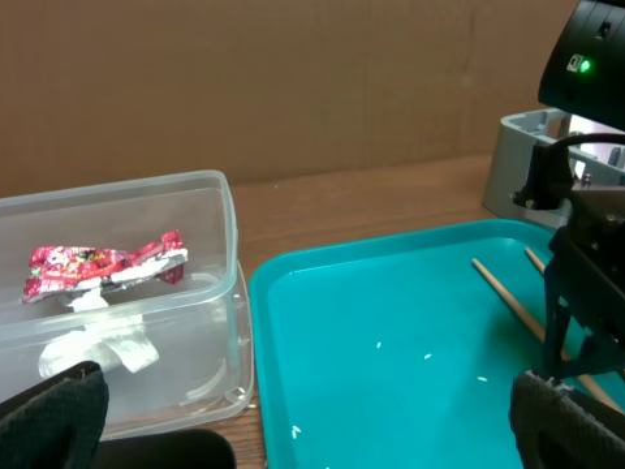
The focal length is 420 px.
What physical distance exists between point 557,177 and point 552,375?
130 millimetres

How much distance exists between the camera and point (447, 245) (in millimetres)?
436

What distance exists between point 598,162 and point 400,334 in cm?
22.5

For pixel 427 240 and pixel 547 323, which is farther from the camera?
pixel 427 240

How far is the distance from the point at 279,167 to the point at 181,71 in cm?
18.0

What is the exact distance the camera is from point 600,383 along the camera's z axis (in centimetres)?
28.3

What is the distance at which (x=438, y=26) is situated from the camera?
551 mm

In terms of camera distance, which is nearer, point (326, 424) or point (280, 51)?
point (326, 424)

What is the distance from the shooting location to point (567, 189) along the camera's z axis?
26.1 cm

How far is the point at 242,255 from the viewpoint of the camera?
452mm

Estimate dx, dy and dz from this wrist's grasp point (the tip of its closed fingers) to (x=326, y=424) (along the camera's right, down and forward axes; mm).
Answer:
(10, 88, 176)

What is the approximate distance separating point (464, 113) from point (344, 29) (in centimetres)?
21.7

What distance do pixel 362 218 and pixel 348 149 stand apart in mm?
152

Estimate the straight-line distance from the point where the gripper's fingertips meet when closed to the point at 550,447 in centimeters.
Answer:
5.0

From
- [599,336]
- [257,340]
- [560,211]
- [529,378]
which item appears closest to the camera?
[529,378]

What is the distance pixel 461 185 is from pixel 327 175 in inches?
7.40

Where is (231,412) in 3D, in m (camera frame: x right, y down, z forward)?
(-0.054, 0.118, 0.280)

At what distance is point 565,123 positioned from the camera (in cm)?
49.6

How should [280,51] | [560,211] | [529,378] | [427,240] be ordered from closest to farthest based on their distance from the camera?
[529,378] → [560,211] → [427,240] → [280,51]

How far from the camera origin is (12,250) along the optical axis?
1.236ft

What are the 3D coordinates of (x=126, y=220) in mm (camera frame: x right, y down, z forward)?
(-169, -12, 383)

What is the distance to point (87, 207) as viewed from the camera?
1.215 ft

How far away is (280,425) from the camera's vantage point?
0.885ft

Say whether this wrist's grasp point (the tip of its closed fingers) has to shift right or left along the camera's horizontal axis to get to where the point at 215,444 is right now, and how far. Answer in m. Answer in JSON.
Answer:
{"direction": "left", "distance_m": 0.050}

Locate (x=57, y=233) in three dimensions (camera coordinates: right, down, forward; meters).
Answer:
(-0.229, -0.001, 0.377)

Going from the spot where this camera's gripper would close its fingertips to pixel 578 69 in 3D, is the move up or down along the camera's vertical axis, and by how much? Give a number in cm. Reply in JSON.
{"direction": "up", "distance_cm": 10.8}

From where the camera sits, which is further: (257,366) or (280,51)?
(280,51)
